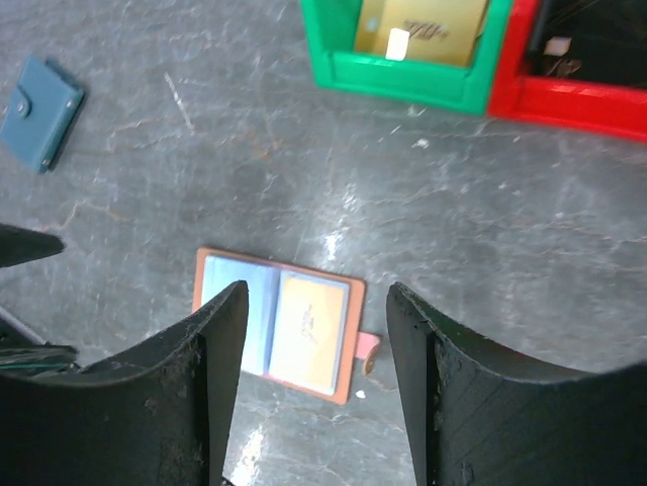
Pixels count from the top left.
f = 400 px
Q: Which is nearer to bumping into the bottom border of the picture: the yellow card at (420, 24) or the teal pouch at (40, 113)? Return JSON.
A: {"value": "the teal pouch"}
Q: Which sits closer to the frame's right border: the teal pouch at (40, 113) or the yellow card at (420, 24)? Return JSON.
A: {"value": "the yellow card"}
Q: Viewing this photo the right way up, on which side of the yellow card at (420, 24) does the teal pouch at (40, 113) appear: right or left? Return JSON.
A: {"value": "left"}
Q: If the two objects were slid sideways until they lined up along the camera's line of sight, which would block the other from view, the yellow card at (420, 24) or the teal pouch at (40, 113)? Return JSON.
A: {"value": "the yellow card"}
